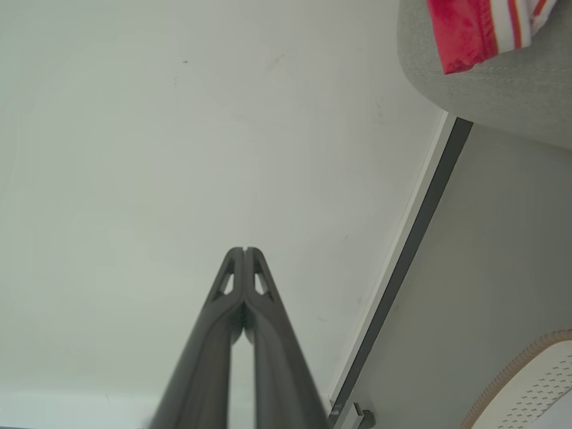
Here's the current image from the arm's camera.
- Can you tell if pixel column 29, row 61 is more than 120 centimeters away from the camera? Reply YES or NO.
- NO
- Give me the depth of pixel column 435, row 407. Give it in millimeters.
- 668 millimeters
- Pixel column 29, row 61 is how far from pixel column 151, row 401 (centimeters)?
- 102.2 centimeters
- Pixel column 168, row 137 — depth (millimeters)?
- 568 millimeters
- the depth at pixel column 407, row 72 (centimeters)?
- 36.8 centimeters
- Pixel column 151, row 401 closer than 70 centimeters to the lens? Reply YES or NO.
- NO
